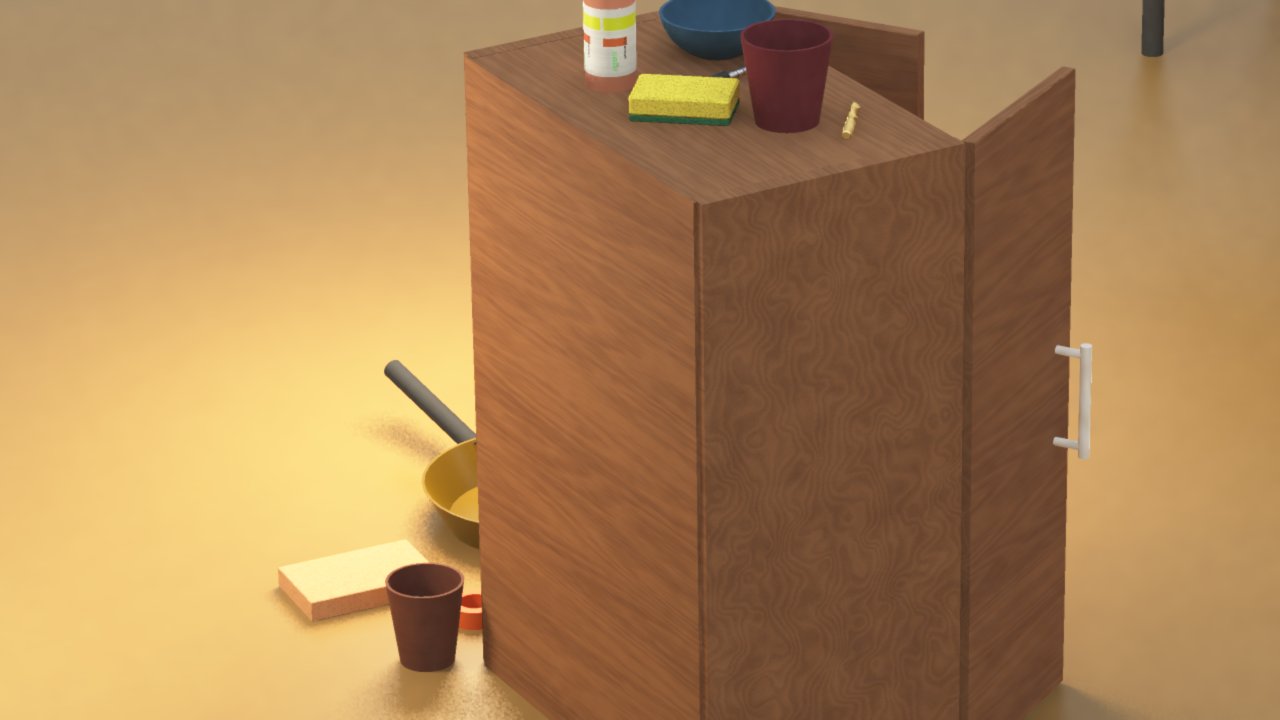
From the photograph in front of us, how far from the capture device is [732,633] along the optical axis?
14.849 feet

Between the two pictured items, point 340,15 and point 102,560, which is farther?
point 340,15

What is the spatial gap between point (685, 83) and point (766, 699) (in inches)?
22.13

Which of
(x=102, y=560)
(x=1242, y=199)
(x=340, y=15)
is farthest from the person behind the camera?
(x=340, y=15)

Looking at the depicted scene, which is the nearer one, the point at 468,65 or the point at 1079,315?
the point at 468,65

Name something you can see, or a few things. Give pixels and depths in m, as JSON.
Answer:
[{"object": "cup", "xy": [786, 72], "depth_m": 4.459}]

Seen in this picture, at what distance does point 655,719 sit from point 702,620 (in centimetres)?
16.0

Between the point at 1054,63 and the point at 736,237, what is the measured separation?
211.4 cm

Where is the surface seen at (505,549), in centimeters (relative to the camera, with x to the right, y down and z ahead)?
(-12.9, 18.2, 484.0)

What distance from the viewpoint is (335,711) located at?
485.9 centimetres

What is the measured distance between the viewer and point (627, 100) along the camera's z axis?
4572 millimetres

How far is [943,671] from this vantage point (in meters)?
4.668

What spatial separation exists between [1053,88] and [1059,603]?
54.2cm

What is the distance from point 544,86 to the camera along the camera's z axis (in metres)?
4.607

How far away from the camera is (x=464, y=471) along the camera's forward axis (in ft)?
17.375

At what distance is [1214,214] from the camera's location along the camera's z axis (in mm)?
5958

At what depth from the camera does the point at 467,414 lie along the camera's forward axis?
5.477 m

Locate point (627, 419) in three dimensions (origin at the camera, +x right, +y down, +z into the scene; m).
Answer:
(-0.011, 0.054, 4.550)
